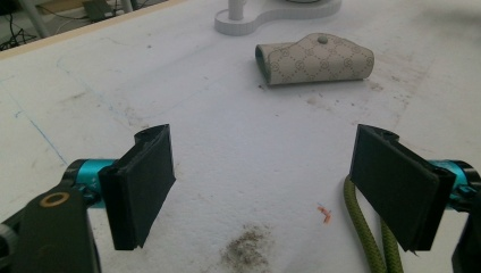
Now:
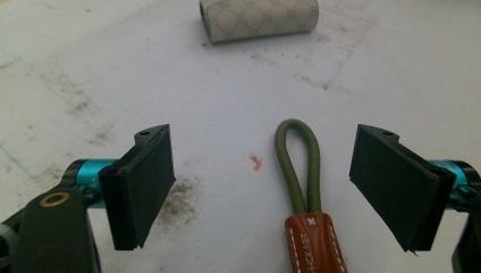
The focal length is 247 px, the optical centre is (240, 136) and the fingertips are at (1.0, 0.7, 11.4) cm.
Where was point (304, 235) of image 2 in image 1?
out of view
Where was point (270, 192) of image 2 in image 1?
[343, 248]
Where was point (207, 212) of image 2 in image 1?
[280, 265]
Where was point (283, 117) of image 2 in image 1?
[346, 167]
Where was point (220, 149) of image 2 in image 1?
[287, 197]
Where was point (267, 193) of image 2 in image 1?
[340, 250]
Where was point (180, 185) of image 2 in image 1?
[251, 234]
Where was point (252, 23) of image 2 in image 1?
[310, 70]
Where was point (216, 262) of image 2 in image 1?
out of view
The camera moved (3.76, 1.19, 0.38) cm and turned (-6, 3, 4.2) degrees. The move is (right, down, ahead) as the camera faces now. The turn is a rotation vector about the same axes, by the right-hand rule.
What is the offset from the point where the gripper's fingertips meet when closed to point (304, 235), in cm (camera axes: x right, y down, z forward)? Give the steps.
Same point in image 1: out of view, so can't triangulate
Depth by eye: about 11.7 cm
Right of the camera = (x - centre x) * depth / focal length = (304 - 240) * 11.7 / 247 = 3.0 cm
Down from the camera = (y - centre y) * depth / focal length = (235 - 136) * 11.7 / 247 = 4.7 cm
From the fingertips = (right, down, depth) - fingertips = (3.0, 4.7, 11.7) - (1.0, 0.7, 11.4) = (2.0, 4.0, 0.3) cm
If I closed now, would that point be between the fingertips? no
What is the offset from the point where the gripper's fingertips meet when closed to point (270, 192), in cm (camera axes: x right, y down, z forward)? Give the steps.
Same point in image 1: (343, 248)
Lens distortion: small
With the camera's turn undone = (343, 248) rotated by (6, -3, -4.2) degrees = (331, 209)
Shift in x = 331 - 270 = 61 px
Pixels from centre = 331 - 240 = 91 px
Depth = (focal length * move right - pixels from centre * move ahead) / shift = (247 * 3.76 - 91 * 0.38) / 61 = (928.72 - 34.58) / 61 = 894.14 / 61 = 14.7 cm
Right of the camera = (x - centre x) * depth / focal length = (270 - 240) * 14.7 / 247 = 1.8 cm
Down from the camera = (y - centre y) * depth / focal length = (192 - 136) * 14.7 / 247 = 3.3 cm
From the fingertips = (right, down, depth) - fingertips = (1.8, 3.3, 14.7) - (1.0, 0.7, 11.4) = (0.8, 2.6, 3.3) cm
If I closed now, would that point be between the fingertips? no
